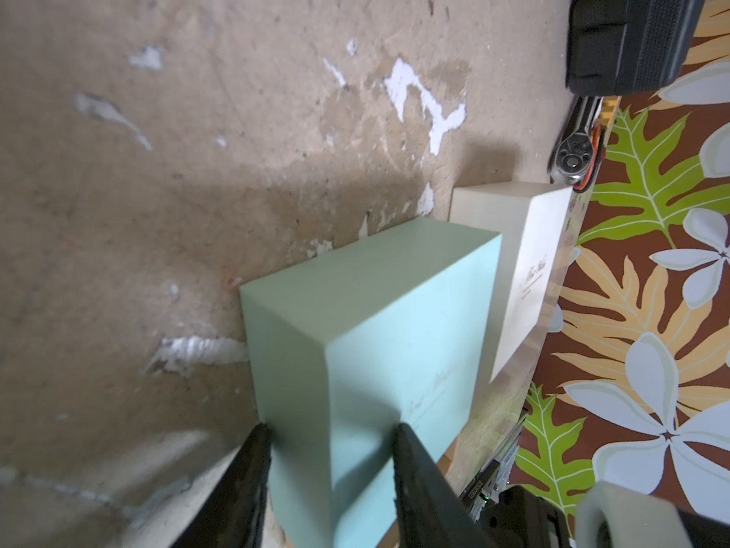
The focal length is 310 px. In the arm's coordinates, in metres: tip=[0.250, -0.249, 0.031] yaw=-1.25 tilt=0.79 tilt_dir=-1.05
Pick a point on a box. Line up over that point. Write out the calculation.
Box: pixel (366, 324)
Going straight down, the gripper lands at: (334, 442)
Error right in the image: about -0.004 m
Error up in the image: about 0.047 m
Image right, in the arm's axes = (cos(yaw), sin(yaw)) = (cos(-1.25), sin(-1.25)) = (0.315, -0.949)
Image up, in the arm's axes = (-sin(yaw), cos(yaw)) = (0.949, 0.315)
Move = error right * image right + error up * image up = -0.004 * (0.315, -0.949) + 0.047 * (0.949, 0.315) = (0.043, 0.019) m
Target = tip + move = (0.250, -0.249) + (0.043, 0.019) = (0.293, -0.230) m
Length of the move = sqrt(0.043^2 + 0.019^2) = 0.047 m
Lined up to begin with (within 0.02 m)? 0.047 >= 0.02, so no
